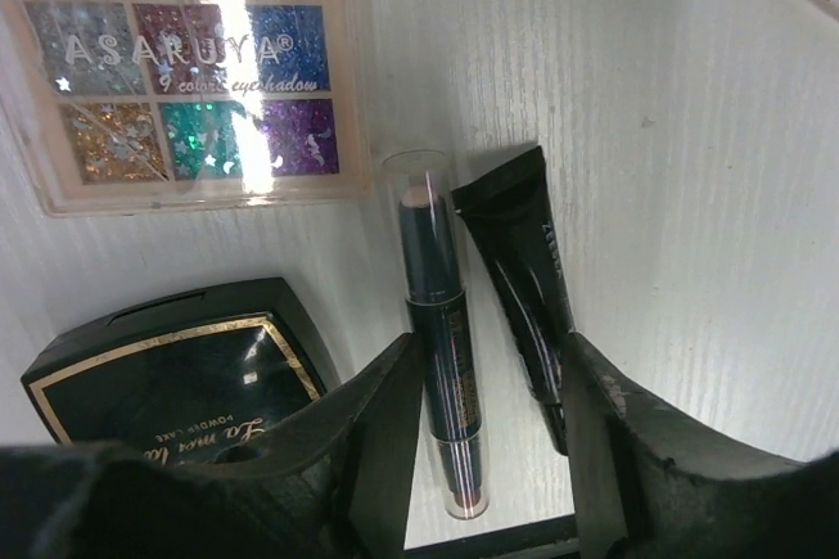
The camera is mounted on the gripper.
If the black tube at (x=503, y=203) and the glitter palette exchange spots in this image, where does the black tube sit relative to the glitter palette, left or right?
left

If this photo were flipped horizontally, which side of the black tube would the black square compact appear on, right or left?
right

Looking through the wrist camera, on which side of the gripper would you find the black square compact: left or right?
left

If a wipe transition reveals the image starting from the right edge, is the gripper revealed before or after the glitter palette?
before

